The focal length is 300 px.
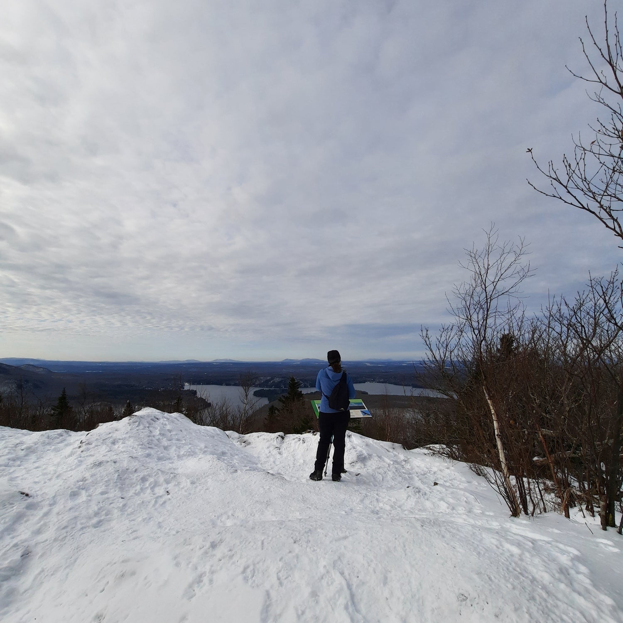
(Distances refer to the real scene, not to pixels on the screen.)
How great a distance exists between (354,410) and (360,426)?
20.2m

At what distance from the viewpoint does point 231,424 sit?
2855cm

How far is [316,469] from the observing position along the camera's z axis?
5.07 metres

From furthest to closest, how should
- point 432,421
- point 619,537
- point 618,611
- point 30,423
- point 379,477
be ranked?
1. point 30,423
2. point 432,421
3. point 379,477
4. point 619,537
5. point 618,611

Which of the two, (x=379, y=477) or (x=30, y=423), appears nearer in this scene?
(x=379, y=477)

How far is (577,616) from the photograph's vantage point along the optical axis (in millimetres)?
1785

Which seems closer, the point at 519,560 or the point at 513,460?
the point at 519,560

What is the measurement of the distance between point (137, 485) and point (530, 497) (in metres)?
5.06

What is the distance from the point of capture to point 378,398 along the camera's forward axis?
4397 cm

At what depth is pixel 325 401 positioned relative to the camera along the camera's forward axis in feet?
16.5

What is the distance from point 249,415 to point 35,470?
28570 millimetres

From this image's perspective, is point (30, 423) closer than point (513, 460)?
No

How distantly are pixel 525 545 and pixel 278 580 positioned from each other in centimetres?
202

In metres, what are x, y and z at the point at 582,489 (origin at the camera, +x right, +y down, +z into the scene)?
(3.16, 2.07, 3.53)

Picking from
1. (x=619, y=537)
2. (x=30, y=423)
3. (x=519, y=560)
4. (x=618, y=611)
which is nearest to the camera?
(x=618, y=611)

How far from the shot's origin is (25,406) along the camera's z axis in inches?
1177

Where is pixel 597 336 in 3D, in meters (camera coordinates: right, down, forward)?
(3.33, 0.29, 3.53)

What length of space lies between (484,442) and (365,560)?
97.6 inches

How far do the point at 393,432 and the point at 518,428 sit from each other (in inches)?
999

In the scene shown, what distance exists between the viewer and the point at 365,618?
6.00 ft

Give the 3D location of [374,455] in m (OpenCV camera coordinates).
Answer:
(1.38, 3.16, 6.66)

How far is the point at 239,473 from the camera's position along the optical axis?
4.85 metres

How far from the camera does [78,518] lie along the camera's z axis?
324cm
